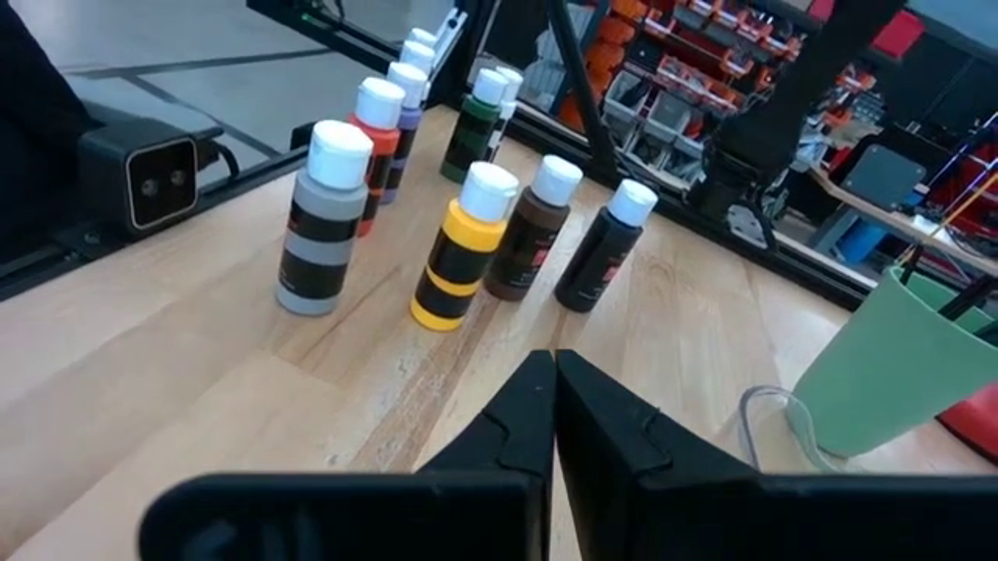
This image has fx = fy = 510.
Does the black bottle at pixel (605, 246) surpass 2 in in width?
no

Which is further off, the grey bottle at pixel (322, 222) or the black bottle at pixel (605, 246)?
the black bottle

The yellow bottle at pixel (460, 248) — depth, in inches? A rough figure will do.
11 in

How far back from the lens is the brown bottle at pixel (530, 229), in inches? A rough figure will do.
13 in

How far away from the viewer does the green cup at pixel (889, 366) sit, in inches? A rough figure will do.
12 in

